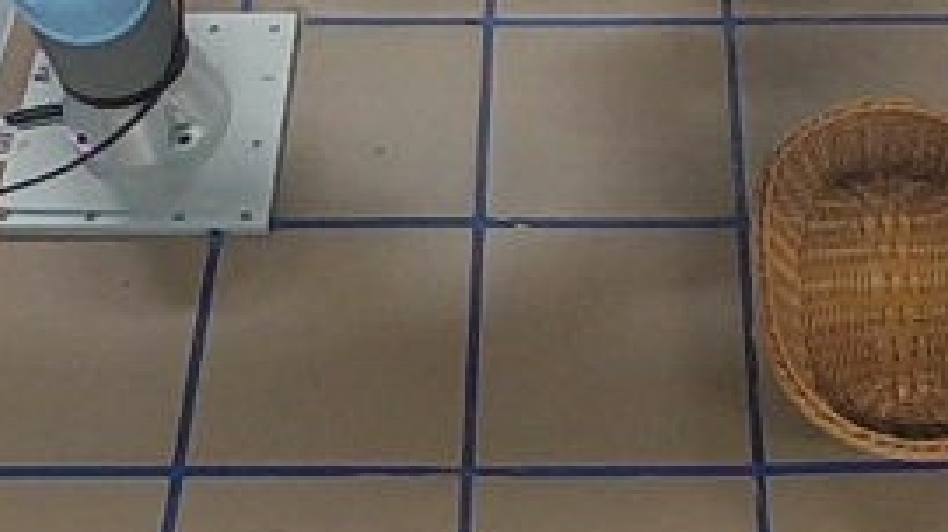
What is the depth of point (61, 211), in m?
1.17
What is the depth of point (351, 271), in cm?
115.5
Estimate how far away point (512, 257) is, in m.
1.16
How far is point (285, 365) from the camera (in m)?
1.11
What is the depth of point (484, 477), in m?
1.06
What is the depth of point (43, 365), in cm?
111.0
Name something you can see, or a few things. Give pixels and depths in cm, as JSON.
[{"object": "woven wicker basket", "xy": [911, 253], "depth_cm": 113.9}]
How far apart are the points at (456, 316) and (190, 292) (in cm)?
24.0
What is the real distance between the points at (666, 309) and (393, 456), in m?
0.27
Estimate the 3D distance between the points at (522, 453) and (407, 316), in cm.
16.7
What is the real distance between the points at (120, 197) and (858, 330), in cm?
67.5
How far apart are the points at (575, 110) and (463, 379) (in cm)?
30.0
